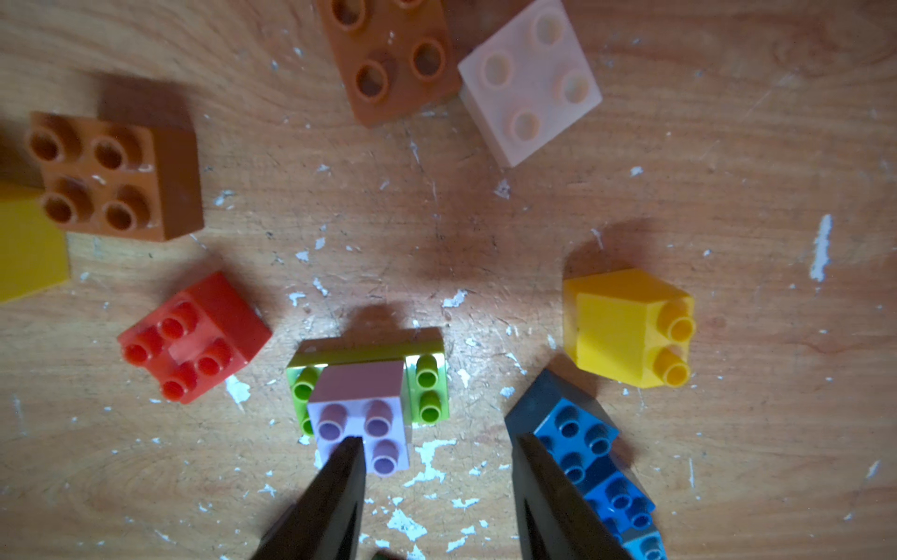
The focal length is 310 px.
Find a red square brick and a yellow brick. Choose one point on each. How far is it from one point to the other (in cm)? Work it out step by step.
Red square brick: pixel (195, 338), depth ≈ 10.9 cm
Yellow brick: pixel (621, 330), depth ≈ 11.2 cm
Gap across the image ≈ 15.0 cm
Depth gap = 11.2 - 10.9 = 0.3 cm
Straight-line distance = sqrt(gap across the image^2 + depth gap^2) = sqrt(15.0^2 + 0.3^2) = 15.0 cm
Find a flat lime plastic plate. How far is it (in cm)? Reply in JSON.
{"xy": [427, 387], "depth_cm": 12.6}
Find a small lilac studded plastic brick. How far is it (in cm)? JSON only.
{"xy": [358, 423], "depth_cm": 10.8}
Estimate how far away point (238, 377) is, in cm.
13.6
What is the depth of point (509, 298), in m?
0.131
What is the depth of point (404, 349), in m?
0.131
